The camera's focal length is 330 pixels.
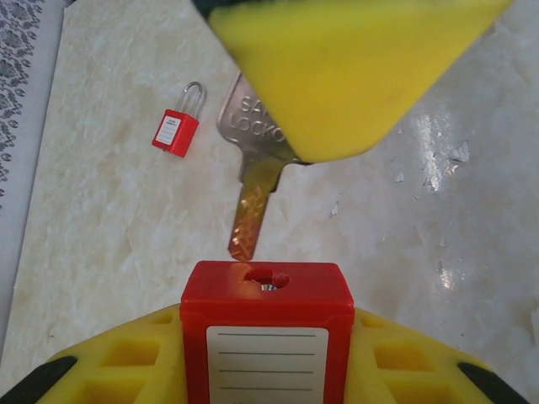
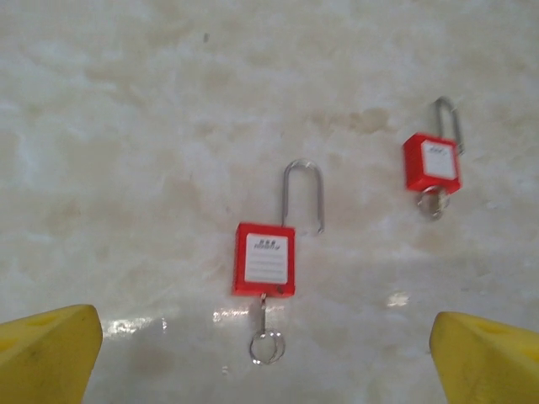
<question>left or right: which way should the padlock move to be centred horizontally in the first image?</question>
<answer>Right</answer>
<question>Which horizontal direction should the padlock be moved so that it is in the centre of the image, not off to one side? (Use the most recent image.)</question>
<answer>Left</answer>
